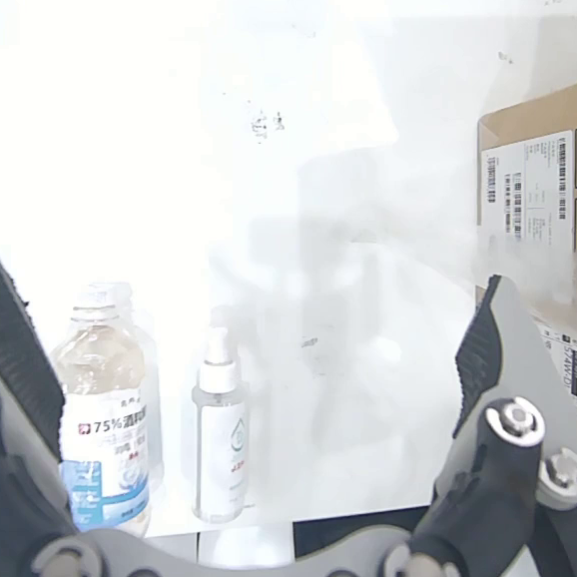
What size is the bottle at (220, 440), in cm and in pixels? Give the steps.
True size ≈ 14.0 cm
Opposite edges: (219, 327), (221, 522)
Size in pixels = sqrt((221 - 219)^2 + (522 - 327)^2) = 195 px
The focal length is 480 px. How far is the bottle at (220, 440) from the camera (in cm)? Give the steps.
Depth = focal length * true size / size in pixels = 480 * 14.0 / 195 = 34.5 cm
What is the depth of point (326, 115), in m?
0.35
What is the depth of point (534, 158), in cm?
28.5
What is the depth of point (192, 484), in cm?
37.0
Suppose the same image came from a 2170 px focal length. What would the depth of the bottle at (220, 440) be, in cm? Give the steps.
Depth = focal length * true size / size in pixels = 2170 * 14.0 / 195 = 155.8 cm
